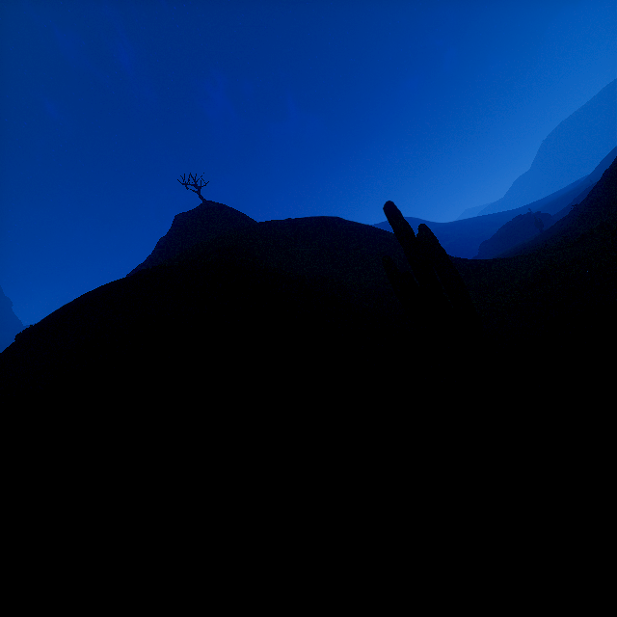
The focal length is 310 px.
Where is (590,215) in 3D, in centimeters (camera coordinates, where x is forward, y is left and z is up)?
(2394, -2188, 722)

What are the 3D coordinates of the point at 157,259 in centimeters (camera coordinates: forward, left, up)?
(3058, 1495, 483)

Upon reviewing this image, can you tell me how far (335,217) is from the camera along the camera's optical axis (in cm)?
2755

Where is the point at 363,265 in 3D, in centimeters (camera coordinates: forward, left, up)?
(2303, -414, 320)

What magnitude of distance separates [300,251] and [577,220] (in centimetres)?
2383

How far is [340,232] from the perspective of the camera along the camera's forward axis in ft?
86.5

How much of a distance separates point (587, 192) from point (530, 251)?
5583 cm

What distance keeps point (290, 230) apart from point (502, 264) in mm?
15327

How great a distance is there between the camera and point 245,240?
19906mm

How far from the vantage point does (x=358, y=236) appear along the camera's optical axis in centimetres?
2633

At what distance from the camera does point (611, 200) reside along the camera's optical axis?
22.2m

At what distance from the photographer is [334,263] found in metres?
24.4

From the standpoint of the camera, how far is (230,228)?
98.0 feet

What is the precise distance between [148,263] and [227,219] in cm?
886

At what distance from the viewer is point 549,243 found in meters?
25.2

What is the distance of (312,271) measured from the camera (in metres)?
21.2
